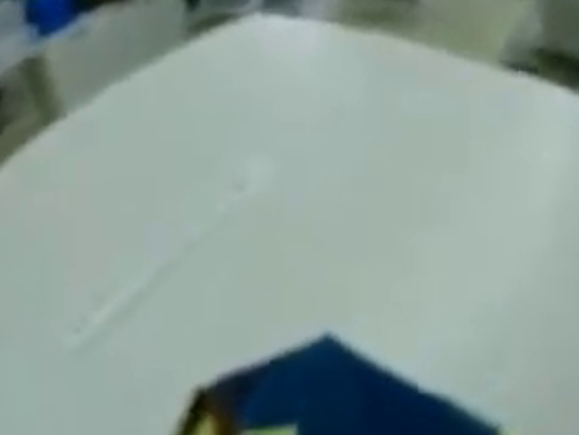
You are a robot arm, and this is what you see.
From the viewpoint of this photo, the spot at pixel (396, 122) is 564 millimeters away.
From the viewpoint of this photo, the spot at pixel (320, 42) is 828 millimeters away.
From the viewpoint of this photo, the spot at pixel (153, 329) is 388 millimeters away.
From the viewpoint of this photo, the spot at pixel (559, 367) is 279 millimeters away.
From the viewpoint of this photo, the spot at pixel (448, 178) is 462 millimeters away.
